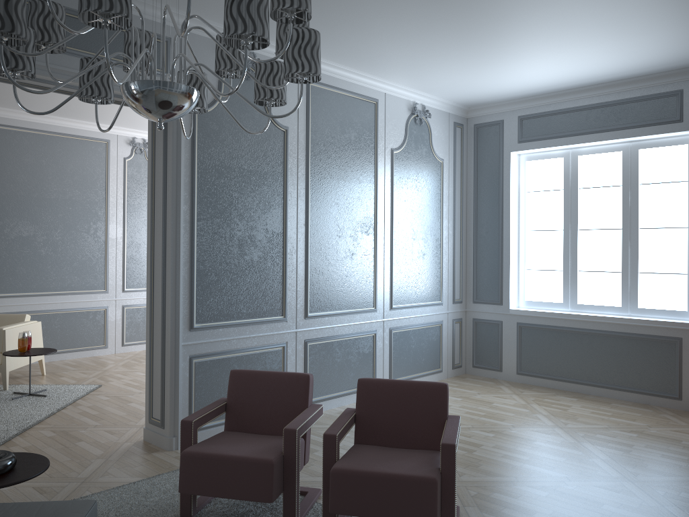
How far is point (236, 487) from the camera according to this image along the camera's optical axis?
2.58 meters

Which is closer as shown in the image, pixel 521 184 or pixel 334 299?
pixel 334 299

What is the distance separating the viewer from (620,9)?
11.9ft

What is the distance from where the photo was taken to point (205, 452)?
8.68 ft

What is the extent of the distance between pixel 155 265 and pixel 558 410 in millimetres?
3304

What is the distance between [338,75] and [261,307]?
6.49 feet

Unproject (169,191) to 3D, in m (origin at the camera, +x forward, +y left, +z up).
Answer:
(3.78, 1.11, 0.36)

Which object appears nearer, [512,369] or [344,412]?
[344,412]

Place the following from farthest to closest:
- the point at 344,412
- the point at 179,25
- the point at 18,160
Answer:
the point at 18,160
the point at 179,25
the point at 344,412

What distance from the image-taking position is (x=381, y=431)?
289 centimetres

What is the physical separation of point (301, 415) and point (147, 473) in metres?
1.12

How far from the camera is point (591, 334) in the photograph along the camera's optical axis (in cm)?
533

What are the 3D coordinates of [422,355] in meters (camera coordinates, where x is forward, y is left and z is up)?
(5.67, -0.74, -1.02)

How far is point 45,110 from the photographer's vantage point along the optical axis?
6.36 metres

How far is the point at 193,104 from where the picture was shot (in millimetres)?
1829

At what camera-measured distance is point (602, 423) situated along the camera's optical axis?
4.44m

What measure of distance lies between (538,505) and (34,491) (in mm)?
2578

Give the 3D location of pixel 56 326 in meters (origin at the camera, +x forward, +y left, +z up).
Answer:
(6.74, 3.26, -0.89)

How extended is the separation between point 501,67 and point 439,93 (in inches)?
34.1

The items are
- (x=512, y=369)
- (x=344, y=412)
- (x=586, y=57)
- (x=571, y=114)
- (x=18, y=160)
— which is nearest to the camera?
(x=344, y=412)

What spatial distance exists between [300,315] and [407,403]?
5.84 ft

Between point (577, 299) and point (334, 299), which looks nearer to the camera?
point (334, 299)

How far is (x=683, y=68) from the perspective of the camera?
476cm
